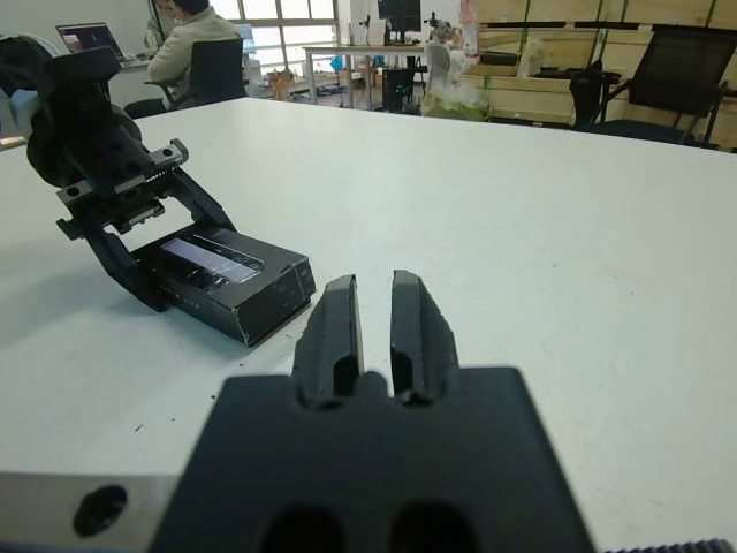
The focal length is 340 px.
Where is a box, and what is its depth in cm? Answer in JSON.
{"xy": [244, 285], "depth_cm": 18.2}
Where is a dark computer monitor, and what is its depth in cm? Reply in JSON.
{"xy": [83, 37], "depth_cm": 223.4}
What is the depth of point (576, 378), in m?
0.158
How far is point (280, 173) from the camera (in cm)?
40.5
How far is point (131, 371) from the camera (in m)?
0.170
